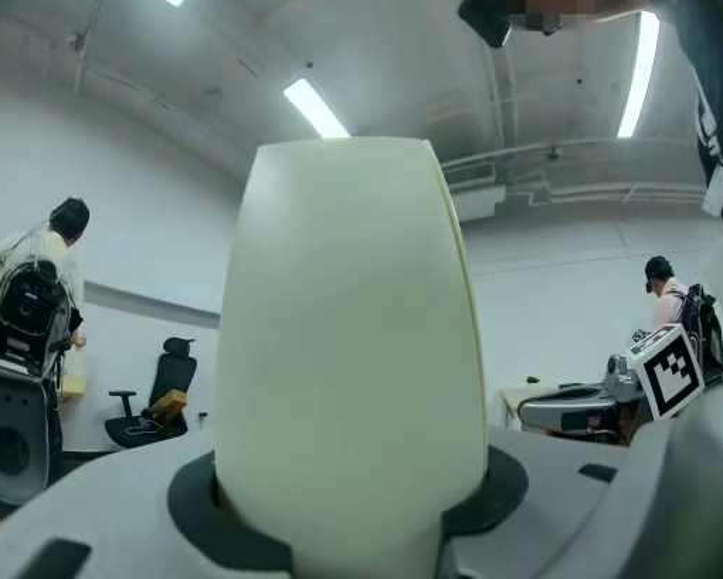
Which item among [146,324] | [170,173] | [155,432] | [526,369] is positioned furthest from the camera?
[526,369]

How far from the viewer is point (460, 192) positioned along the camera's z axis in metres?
2.24

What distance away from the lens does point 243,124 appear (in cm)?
168.6

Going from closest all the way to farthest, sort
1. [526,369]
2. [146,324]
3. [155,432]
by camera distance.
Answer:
1. [155,432]
2. [146,324]
3. [526,369]

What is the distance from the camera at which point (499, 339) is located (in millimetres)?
2237

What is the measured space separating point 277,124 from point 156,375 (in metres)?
2.61

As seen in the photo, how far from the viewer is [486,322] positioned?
235.7 centimetres

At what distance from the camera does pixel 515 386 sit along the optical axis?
6.581 ft

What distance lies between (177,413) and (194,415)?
56.5 cm

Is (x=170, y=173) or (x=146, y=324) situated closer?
(x=146, y=324)

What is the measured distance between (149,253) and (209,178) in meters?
1.05

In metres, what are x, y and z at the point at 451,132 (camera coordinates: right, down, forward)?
(1.009, -1.723, 2.028)

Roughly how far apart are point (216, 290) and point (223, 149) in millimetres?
1456

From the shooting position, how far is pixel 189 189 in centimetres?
164.8

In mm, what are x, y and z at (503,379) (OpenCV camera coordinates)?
(1625, 980, 2086)

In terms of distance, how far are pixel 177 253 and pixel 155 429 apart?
146.8 cm

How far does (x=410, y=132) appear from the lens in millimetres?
2051

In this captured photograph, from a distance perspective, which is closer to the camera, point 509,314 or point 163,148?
point 163,148

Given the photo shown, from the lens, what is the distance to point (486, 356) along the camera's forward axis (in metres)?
2.24

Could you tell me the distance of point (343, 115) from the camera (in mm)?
1855

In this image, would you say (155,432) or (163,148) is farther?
(163,148)

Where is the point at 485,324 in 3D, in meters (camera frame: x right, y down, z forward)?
(1.471, 0.390, 2.358)

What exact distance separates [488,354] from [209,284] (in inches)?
121.59
